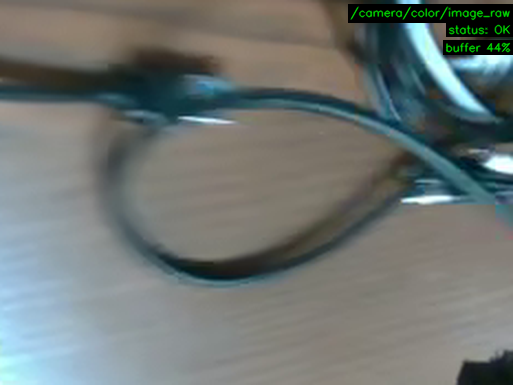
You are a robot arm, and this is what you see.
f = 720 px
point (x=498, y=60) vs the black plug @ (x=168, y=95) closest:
the black plug @ (x=168, y=95)
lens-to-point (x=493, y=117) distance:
9.3 in
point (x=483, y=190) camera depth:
10.1 in
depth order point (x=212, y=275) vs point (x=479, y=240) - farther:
point (x=479, y=240)
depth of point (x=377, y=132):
8.9 in
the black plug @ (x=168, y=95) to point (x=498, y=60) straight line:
4.9 in
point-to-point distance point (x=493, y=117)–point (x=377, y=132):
1.6 in
